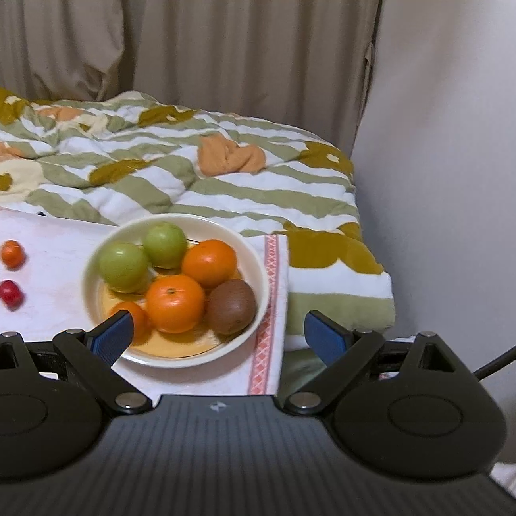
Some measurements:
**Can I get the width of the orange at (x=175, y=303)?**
About 2.2 inches

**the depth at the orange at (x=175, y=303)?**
About 10.3 inches

